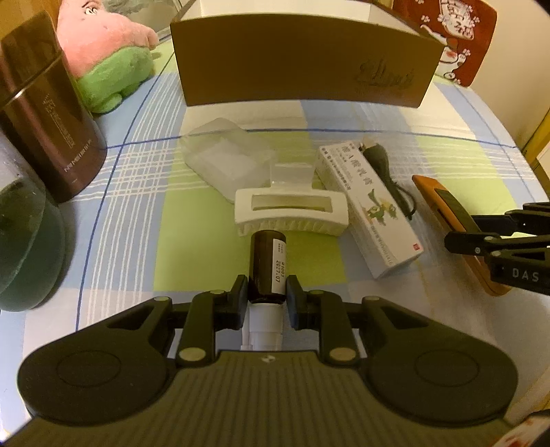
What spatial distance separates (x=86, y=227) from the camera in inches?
7.94

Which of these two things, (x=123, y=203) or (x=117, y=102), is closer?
(x=123, y=203)

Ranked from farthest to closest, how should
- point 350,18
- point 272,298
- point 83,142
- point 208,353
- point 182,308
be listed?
point 350,18
point 83,142
point 272,298
point 182,308
point 208,353

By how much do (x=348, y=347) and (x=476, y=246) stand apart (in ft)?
0.521

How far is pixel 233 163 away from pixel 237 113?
84 millimetres

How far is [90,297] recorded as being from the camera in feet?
0.547

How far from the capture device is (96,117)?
29.0 centimetres

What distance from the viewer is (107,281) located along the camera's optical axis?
17.6 cm

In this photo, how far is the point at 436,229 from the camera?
210mm

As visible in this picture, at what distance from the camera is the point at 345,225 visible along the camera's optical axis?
183 millimetres

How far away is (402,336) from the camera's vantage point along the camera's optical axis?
62 mm

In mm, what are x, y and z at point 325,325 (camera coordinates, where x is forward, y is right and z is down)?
(76, 19, 35)

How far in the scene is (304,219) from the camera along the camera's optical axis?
184 mm

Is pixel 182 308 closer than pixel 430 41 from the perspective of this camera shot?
Yes

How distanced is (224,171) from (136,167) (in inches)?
3.87

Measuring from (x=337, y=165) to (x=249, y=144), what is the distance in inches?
3.80

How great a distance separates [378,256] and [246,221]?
9.8 centimetres

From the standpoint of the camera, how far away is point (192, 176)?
0.235 meters

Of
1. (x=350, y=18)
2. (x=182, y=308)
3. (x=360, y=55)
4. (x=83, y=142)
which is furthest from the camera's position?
(x=350, y=18)

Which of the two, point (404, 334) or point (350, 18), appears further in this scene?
point (350, 18)

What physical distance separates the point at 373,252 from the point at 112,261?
0.687 feet

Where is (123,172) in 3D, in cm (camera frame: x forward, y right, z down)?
(23.8, -15.4, -4.9)

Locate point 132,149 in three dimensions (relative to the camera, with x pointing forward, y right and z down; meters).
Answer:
(0.256, -0.155, -0.079)
